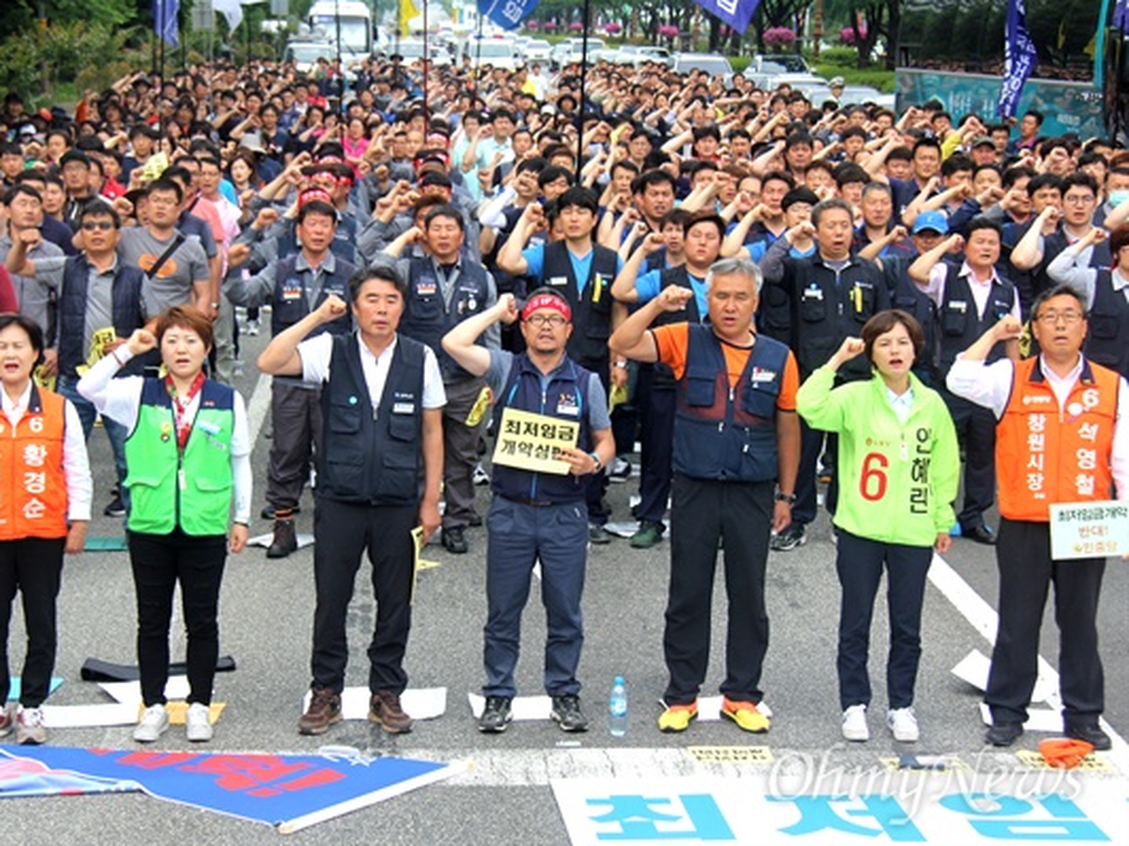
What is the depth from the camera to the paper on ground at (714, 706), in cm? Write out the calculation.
Edge pixels: (697, 710), (769, 707)
True size parallel to the image plane ≈ 31.0 cm
Apparent size = √((769 - 697)² + (710 - 707)²) = 72 px
Focal length ≈ 1720 px
Depth = focal length · true size / apparent size = 1720 · 31.0 / 72 = 740.6 cm
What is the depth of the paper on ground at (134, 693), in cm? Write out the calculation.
Edge pixels: (96, 685), (186, 676)
True size parallel to the image plane ≈ 39.9 cm
Apparent size = √((186 - 96)² + (685 - 676)²) = 90 px
Depth = focal length · true size / apparent size = 1720 · 39.9 / 90 = 762.5 cm
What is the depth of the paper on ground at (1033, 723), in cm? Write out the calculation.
Edge pixels: (980, 714), (1063, 721)
True size parallel to the image plane ≈ 35.2 cm
Apparent size = √((1063 - 980)² + (721 - 714)²) = 83 px
Depth = focal length · true size / apparent size = 1720 · 35.2 / 83 = 729.4 cm
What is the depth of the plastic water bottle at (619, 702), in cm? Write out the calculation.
Edge pixels: (618, 675), (618, 737)
True size parallel to the image plane ≈ 26.0 cm
Apparent size = 737 - 675 = 62 px
Depth = focal length · true size / apparent size = 1720 · 26.0 / 62 = 721.3 cm
